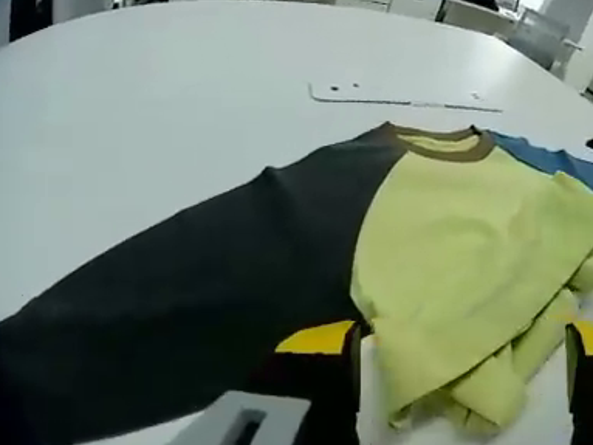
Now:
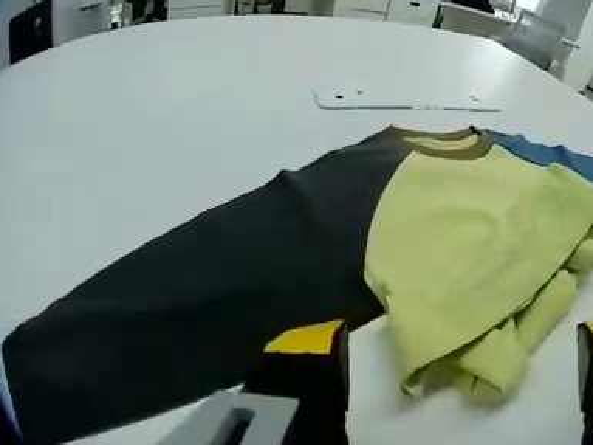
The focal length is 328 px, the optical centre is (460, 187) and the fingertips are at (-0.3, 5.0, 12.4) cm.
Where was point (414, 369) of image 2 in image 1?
[403, 404]
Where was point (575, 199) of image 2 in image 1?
[580, 211]
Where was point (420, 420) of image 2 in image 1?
out of view
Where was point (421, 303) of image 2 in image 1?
[413, 325]
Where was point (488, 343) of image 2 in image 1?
[483, 373]
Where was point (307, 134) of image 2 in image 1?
[298, 127]
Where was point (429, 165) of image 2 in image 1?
[425, 166]
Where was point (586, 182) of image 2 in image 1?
[592, 193]
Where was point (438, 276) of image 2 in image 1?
[432, 295]
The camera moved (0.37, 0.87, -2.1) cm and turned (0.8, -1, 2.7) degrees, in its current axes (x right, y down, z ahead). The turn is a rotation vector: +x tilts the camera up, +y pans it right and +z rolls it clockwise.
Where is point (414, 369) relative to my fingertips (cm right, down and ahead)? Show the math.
Match in image 1: (403, 404)
Lens distortion: too large to triangulate
Depth by eye ≈ 14.2 cm
Right of the camera ≈ -2.3 cm
Down from the camera ≈ 8.9 cm
From the fingertips = (right, down, depth) - fingertips = (-2.3, 8.9, 14.2) - (-0.3, 5.0, 12.4) = (-2.0, 3.9, 1.8) cm
Would closing now pinch that exact spot? no
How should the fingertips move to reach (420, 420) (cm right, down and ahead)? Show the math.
Match in image 1: out of view, so can't triangulate
Depth by eye ≈ 13.6 cm
Right of the camera ≈ -2.0 cm
Down from the camera ≈ 12.0 cm
From the fingertips = (right, down, depth) - fingertips = (-2.0, 12.0, 13.6) - (-0.3, 5.0, 12.4) = (-1.7, 7.0, 1.2) cm
Would closing now pinch that exact spot? no
